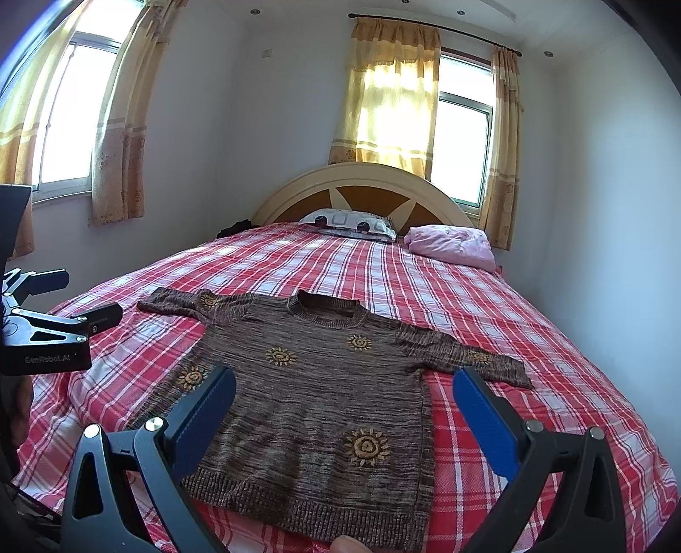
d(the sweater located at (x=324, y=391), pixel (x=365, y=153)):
1.91 m
